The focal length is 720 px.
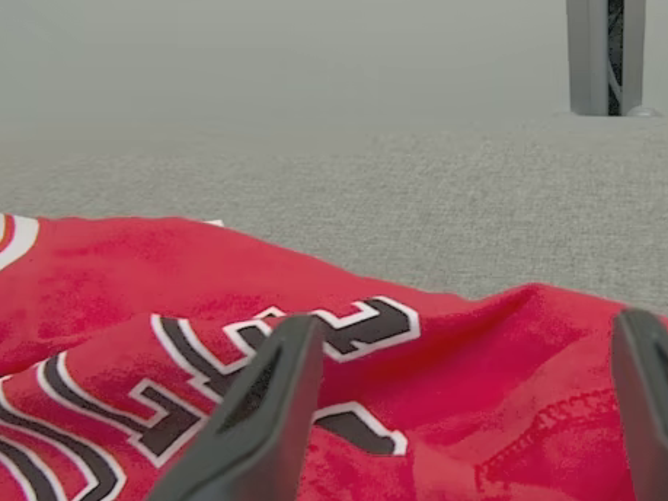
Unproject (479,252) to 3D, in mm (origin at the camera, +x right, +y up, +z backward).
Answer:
(53, -1, -260)

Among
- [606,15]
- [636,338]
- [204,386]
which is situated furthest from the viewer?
[606,15]

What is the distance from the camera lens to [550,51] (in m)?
0.59

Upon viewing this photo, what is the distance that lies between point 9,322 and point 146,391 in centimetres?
5.8

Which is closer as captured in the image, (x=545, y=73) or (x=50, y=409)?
(x=50, y=409)

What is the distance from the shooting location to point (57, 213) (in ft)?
1.21

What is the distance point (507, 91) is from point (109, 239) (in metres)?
0.46

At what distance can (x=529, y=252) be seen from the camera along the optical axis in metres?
0.25

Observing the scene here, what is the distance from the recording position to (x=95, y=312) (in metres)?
0.22

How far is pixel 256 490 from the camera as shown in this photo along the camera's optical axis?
83mm

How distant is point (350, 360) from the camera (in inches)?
7.39

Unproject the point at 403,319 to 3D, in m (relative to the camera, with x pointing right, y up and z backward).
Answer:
(0.018, -0.018, -0.188)

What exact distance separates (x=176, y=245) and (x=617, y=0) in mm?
460

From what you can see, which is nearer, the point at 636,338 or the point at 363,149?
the point at 636,338

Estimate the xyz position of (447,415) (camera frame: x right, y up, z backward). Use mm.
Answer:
(29, -43, -187)

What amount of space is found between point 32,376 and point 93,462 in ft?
0.09

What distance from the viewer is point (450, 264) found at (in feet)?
0.84

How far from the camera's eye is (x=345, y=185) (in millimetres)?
325

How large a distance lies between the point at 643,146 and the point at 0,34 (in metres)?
0.70

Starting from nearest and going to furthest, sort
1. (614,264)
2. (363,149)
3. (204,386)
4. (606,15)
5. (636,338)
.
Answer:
(636,338)
(204,386)
(614,264)
(363,149)
(606,15)

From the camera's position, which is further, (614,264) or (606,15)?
(606,15)

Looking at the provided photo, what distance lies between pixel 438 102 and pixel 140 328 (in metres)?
0.51

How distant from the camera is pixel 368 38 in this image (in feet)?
2.10
